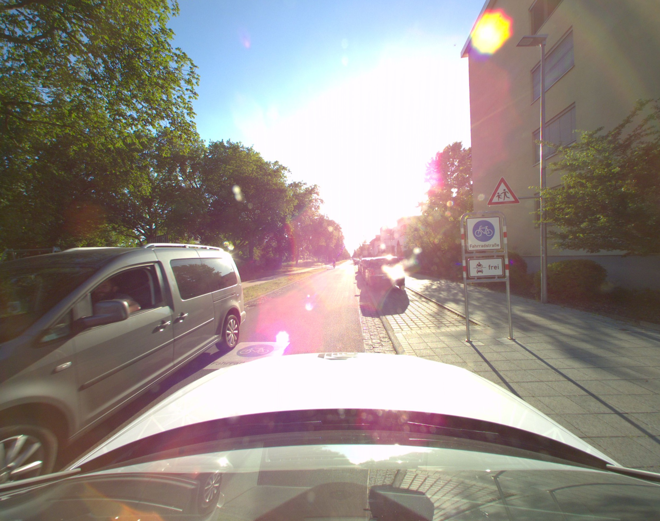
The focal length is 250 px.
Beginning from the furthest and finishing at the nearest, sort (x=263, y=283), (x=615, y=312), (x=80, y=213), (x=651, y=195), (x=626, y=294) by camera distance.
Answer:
(x=80, y=213) > (x=263, y=283) > (x=626, y=294) > (x=615, y=312) > (x=651, y=195)

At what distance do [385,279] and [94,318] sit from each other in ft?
33.6

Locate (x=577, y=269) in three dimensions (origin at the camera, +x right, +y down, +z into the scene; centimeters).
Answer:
(630, 27, 639)

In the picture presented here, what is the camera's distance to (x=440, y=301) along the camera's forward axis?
8.08 metres

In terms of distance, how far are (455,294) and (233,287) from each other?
304 inches

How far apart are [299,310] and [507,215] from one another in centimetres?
1234

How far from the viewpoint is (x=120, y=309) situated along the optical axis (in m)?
2.39

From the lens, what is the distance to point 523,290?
8.55 meters

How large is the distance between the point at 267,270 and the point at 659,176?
1251 inches

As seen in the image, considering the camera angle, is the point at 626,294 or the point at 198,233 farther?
the point at 198,233

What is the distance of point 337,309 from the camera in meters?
7.79

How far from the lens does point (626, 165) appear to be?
4.76m

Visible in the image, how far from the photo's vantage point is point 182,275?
3.34m

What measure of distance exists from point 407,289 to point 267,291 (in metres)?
6.91

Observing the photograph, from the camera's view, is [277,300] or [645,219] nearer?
[645,219]

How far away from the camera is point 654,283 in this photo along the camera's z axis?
6708 millimetres

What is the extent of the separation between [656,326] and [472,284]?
21.6ft

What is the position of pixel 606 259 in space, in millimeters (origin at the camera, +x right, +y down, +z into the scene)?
(8798, 20, 7981)

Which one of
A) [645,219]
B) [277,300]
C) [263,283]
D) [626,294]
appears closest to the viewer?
[645,219]

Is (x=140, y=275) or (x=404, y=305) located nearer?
(x=140, y=275)

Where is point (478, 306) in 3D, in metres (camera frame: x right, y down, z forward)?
(4.03, 1.31, 6.91)

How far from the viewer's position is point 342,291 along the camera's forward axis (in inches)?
472

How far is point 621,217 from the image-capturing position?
4.97m
